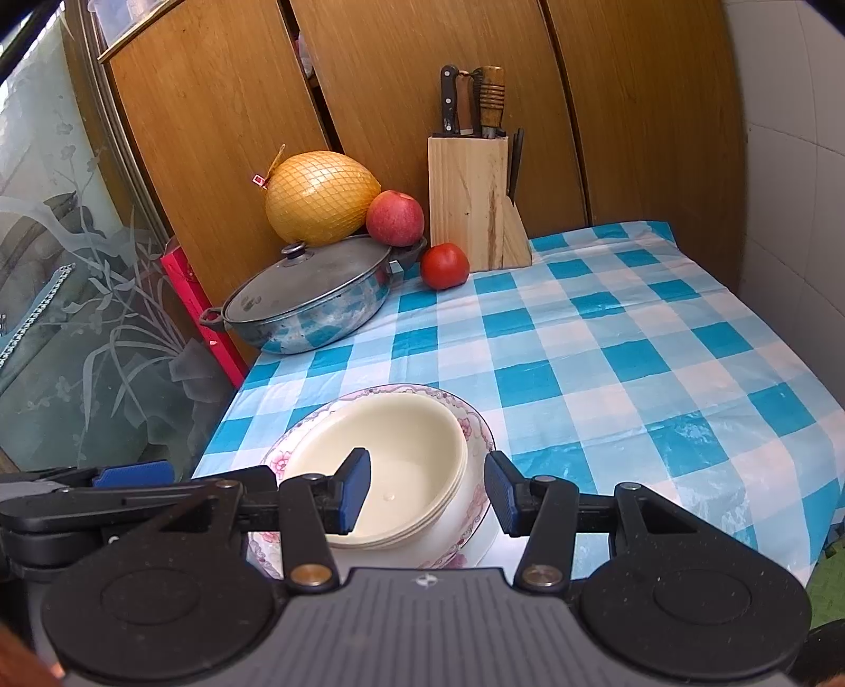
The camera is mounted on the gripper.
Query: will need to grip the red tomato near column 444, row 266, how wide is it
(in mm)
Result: 69 mm
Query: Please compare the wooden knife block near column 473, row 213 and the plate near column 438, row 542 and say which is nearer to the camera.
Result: the plate
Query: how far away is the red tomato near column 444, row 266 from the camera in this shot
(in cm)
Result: 53.4 cm
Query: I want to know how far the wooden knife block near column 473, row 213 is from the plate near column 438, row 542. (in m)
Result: 0.474 m
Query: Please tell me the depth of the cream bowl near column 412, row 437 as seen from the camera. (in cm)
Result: 23.6 cm
